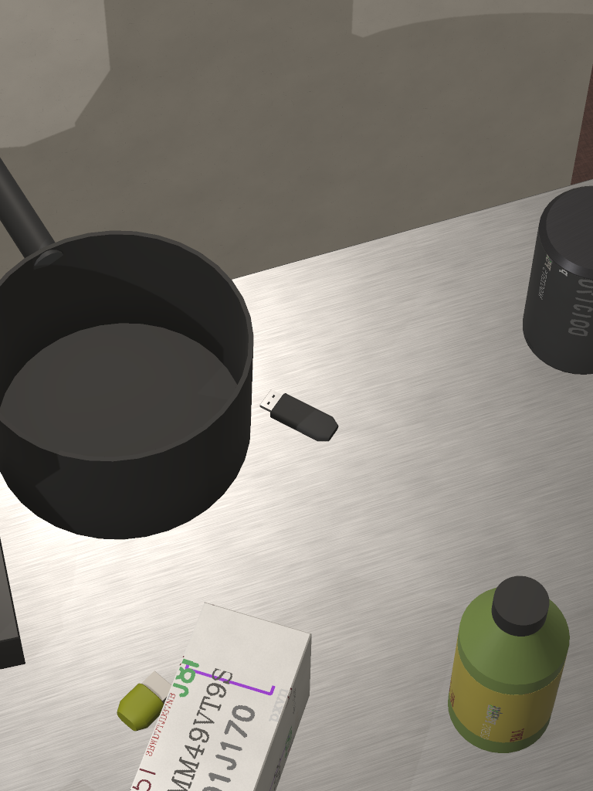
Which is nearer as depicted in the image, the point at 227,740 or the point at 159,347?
the point at 227,740

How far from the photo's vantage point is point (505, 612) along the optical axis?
1.11m

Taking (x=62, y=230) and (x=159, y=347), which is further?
(x=62, y=230)

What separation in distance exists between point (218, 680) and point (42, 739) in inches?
5.15

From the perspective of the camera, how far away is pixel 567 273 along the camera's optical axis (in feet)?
4.18

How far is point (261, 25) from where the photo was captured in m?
1.72

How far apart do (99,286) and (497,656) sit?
379 mm

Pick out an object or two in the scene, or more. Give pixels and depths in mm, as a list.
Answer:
- pot [119, 377]: 1348 mm

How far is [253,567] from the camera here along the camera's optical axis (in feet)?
4.18

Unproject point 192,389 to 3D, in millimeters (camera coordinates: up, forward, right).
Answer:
(4, 1343, -67)

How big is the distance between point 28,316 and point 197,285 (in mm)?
110

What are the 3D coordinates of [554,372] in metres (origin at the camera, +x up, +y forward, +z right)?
(0.015, 1.358, 0.168)

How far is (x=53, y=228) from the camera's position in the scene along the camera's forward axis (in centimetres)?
183.6

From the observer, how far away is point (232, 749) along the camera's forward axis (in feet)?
3.68

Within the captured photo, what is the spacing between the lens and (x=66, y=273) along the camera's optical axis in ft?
4.32

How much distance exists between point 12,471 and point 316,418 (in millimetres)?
197

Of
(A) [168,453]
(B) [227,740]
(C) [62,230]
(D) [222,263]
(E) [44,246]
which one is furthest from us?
(D) [222,263]

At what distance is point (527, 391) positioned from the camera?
1.35 meters
